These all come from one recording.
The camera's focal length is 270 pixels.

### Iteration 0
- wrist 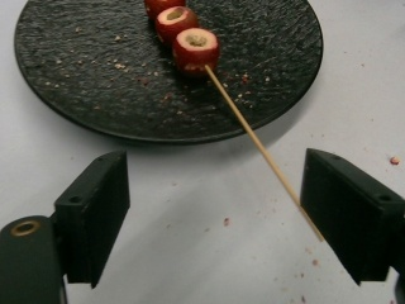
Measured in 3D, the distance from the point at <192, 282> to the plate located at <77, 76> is 0.135 m.
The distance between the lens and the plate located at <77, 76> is 0.165 m.
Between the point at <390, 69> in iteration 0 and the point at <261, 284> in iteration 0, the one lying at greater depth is the point at <390, 69> in iteration 0.

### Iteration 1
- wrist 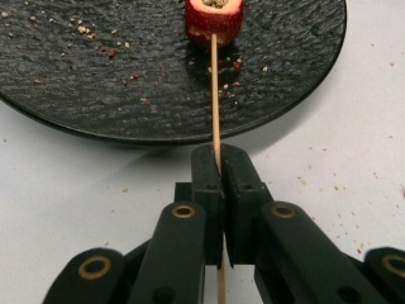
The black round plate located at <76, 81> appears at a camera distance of 0.121 m.

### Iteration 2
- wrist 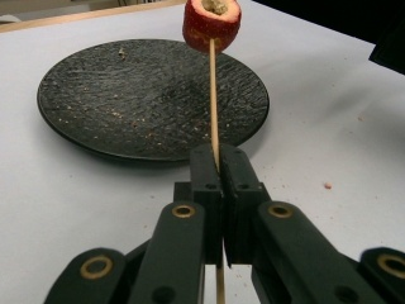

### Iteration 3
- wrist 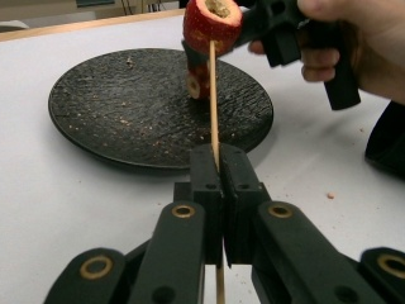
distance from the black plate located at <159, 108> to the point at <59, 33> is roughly 0.249 m
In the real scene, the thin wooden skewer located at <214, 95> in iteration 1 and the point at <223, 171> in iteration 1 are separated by 0.042 m, point to point.
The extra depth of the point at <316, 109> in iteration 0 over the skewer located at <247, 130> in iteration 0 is 0.043 m.

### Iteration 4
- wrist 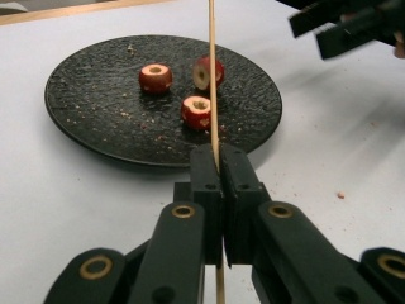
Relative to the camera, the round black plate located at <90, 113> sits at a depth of 0.216 m.
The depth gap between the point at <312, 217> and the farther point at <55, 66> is 0.093 m.
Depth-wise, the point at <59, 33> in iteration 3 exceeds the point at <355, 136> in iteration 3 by 0.102 m.
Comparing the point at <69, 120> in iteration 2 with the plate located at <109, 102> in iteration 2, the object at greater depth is the plate located at <109, 102> in iteration 2.
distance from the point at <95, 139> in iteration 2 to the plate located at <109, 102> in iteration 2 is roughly 0.064 m
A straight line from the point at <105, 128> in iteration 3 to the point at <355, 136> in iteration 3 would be 0.246 m long.
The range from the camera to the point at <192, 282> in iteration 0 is 0.128 m.
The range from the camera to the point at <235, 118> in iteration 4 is 0.241 m.
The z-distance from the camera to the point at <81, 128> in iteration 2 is 0.201 m.
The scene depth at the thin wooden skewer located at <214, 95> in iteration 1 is 0.120 m.
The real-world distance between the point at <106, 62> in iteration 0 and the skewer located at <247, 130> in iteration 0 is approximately 0.105 m.
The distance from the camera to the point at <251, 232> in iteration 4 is 0.078 m.
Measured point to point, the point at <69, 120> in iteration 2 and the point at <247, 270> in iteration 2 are 0.164 m apart.
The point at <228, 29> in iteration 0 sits 0.207 m from the camera.
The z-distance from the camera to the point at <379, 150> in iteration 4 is 0.257 m.
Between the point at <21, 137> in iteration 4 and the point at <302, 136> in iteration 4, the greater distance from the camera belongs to the point at <302, 136> in iteration 4.
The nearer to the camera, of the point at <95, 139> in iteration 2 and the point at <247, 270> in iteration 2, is the point at <247, 270> in iteration 2.
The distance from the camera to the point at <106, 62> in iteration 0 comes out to 0.179 m.
